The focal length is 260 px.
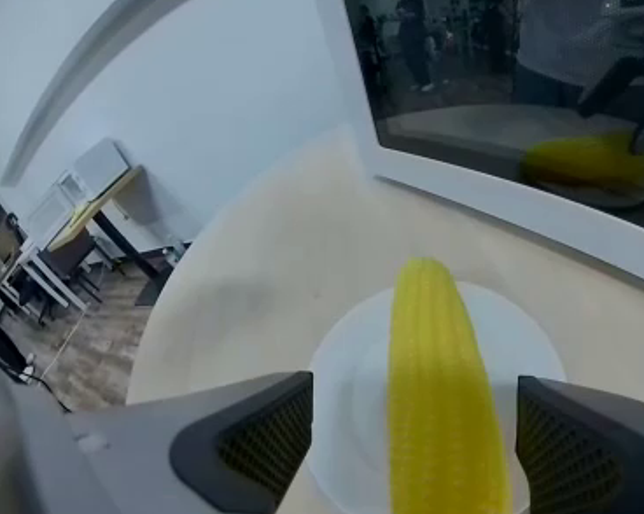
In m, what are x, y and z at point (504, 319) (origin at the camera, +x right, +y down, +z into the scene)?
(0.108, 0.039, 0.131)

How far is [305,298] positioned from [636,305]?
10.24 inches

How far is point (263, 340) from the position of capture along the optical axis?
221 millimetres

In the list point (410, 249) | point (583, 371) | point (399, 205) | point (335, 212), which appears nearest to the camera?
point (583, 371)

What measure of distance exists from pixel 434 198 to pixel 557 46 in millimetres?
186

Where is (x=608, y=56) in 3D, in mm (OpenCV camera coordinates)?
(129, -105, 59)

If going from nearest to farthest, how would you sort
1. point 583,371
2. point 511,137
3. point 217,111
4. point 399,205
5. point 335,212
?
1. point 583,371
2. point 511,137
3. point 399,205
4. point 335,212
5. point 217,111

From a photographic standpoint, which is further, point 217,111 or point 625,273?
point 217,111

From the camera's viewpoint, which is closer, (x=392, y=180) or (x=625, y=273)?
(x=625, y=273)

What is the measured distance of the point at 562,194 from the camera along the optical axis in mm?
126

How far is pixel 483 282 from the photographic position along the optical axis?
16.8 centimetres

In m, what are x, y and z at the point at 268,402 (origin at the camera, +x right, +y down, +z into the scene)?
(-0.016, 0.039, 0.071)

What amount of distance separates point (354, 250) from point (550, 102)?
0.652 ft

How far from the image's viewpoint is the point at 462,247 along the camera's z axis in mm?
199

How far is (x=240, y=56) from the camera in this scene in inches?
41.57

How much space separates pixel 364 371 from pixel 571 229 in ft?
0.58

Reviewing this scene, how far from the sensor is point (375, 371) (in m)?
0.15

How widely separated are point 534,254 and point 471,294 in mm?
73

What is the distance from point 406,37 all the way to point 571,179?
0.16 metres

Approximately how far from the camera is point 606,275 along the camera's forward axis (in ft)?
0.39

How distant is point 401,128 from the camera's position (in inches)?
9.06

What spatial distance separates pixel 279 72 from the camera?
105.9cm

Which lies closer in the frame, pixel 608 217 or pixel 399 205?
pixel 608 217
